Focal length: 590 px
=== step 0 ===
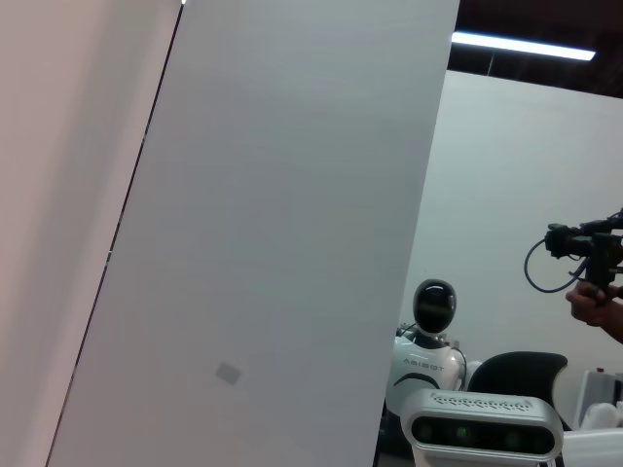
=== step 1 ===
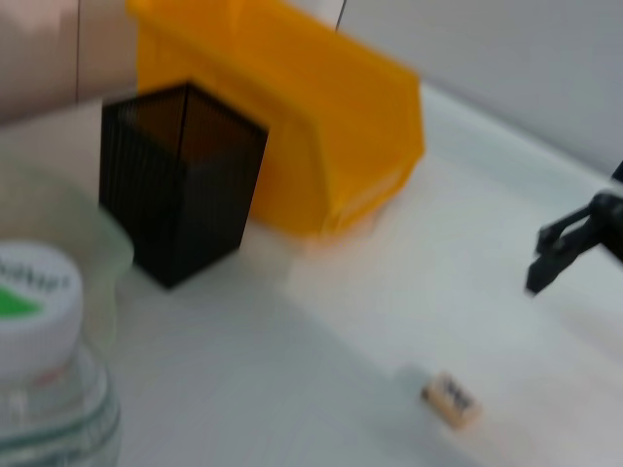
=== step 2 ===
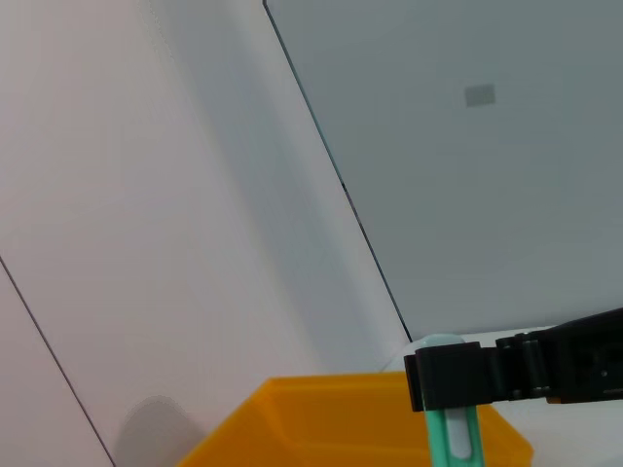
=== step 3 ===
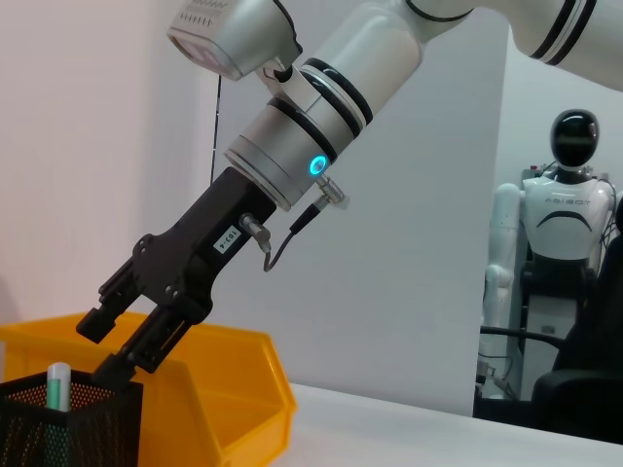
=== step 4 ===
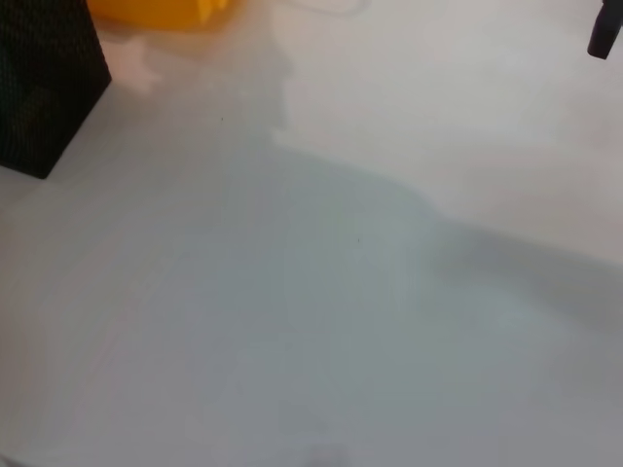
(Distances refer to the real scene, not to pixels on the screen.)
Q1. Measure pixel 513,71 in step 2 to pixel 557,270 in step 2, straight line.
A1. 212 millimeters.

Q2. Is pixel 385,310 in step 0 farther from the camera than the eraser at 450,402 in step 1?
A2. Yep.

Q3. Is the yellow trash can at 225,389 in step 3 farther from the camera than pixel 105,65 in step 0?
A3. Nope.

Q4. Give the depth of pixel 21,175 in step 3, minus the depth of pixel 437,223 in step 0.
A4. -2410 millimeters.

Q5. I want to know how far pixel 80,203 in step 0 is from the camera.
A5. 718 millimeters.

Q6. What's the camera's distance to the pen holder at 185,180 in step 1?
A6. 332 millimeters.

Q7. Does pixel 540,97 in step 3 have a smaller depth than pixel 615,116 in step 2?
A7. Nope.

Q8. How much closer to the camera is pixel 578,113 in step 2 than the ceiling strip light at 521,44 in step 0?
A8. 3507 millimeters.

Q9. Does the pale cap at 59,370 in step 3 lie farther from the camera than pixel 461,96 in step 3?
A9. Nope.

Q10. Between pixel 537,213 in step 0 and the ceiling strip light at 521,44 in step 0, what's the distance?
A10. 1631 millimeters.

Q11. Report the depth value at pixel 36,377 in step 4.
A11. 247 millimeters.

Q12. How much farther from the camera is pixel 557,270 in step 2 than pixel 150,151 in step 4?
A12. 322 millimeters.

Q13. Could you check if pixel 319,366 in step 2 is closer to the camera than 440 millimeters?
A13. Nope.

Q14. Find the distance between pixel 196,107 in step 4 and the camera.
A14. 319 millimeters.

